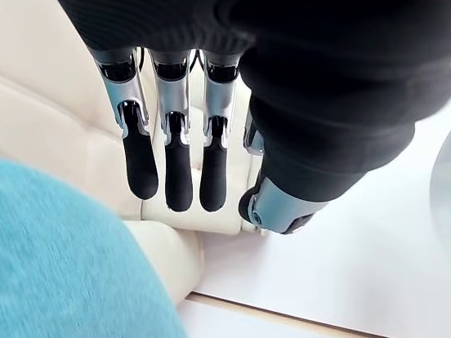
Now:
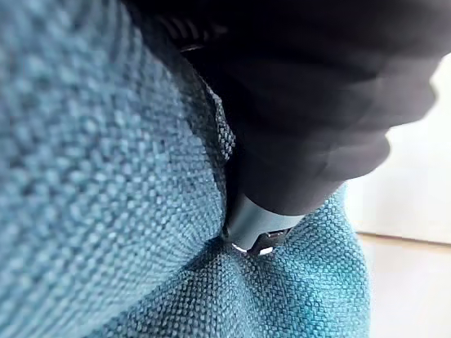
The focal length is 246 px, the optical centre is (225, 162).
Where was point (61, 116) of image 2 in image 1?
out of view
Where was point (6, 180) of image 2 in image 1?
out of view
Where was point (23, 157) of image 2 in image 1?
out of view
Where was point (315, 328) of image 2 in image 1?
out of view
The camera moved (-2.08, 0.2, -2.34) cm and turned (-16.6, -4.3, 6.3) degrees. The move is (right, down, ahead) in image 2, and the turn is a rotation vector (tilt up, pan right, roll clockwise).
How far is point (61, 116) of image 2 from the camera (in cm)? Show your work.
Same point in image 1: out of view, so can't triangulate
Estimated depth ≈ 4.4 cm
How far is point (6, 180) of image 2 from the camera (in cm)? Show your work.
Same point in image 1: out of view, so can't triangulate
Estimated depth ≈ 4.1 cm
